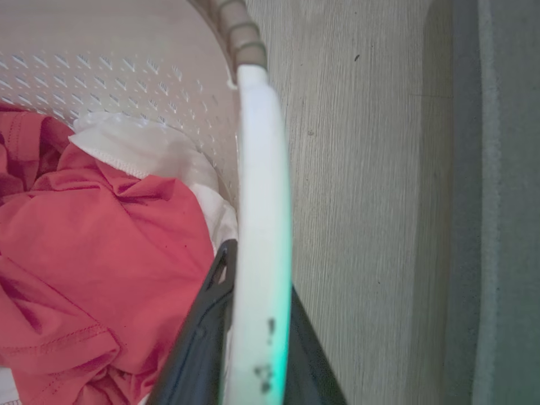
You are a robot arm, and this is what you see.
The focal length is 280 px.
Operator: Estimate how far from the lens pixel (395, 287) is. Give it in m.
Robot: 0.257 m
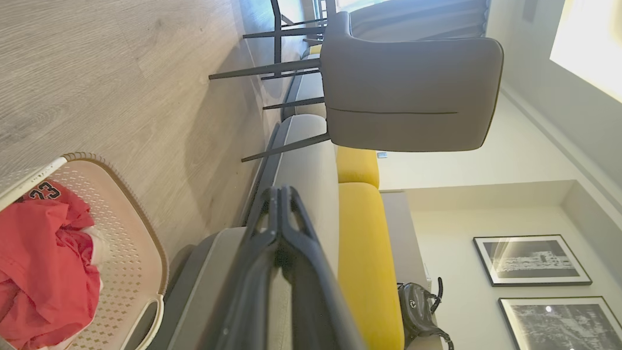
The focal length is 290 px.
Operator: Estimate how far from the lens pixel (151, 336) is. Give it in m.
Robot: 0.436 m
